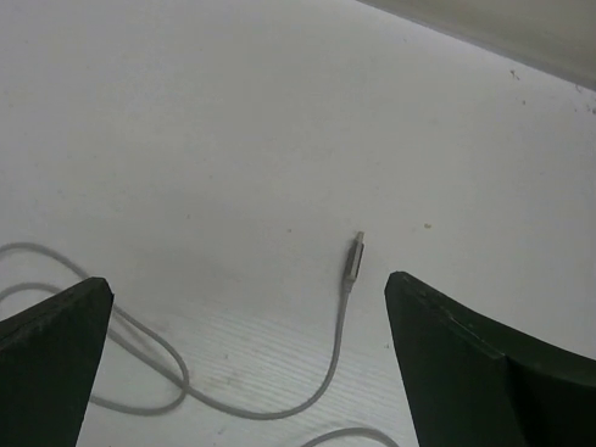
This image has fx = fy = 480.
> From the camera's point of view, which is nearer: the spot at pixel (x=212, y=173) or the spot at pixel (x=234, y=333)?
the spot at pixel (x=234, y=333)
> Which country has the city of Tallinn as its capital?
Estonia
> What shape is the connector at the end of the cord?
Slim and straight, like a small rod
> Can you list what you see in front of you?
I see a thin grey cable with a small connector on its end, lying on a pale surface, and the two dark fingers of my gripper.
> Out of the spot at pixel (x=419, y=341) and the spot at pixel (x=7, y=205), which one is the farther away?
the spot at pixel (x=7, y=205)
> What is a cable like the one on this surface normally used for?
It is normally used to carry power or signals between electronic devices.
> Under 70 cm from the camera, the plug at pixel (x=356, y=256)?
yes
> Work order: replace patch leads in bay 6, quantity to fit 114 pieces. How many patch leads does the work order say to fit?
The work order says to fit 114 pieces.
